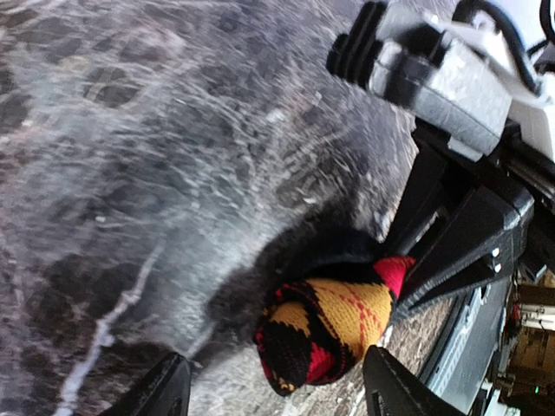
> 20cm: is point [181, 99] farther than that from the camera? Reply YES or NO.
NO
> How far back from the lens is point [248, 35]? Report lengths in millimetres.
Approximately 112mm
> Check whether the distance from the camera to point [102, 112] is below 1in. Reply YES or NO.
NO
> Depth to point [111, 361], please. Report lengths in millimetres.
Approximately 81mm
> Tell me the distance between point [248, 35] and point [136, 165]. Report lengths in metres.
Approximately 0.073m
